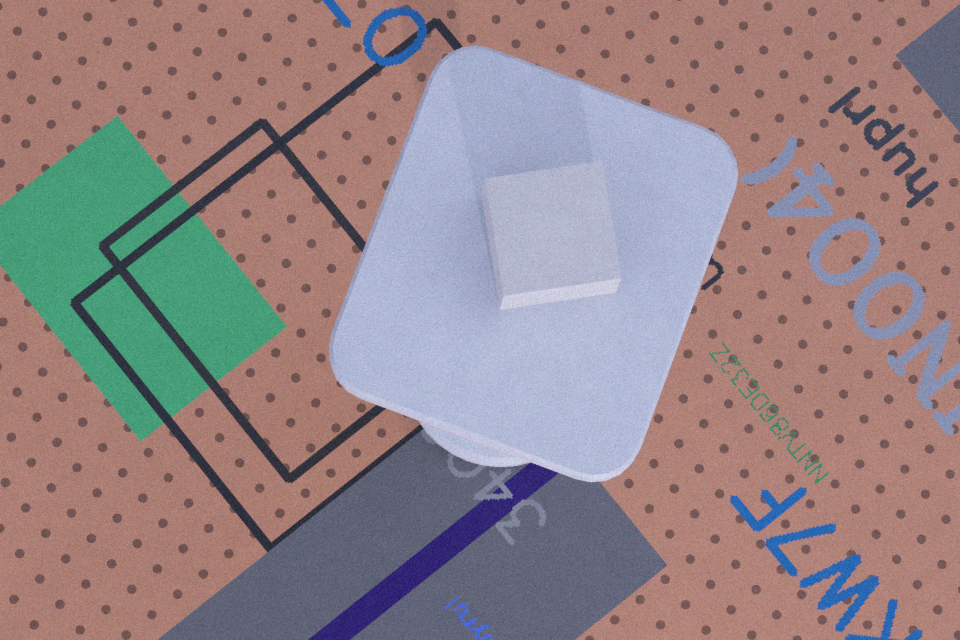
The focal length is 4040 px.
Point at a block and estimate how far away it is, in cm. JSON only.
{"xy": [551, 235], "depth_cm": 97.1}
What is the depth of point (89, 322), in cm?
118.1
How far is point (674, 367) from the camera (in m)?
1.185
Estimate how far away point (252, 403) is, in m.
1.179
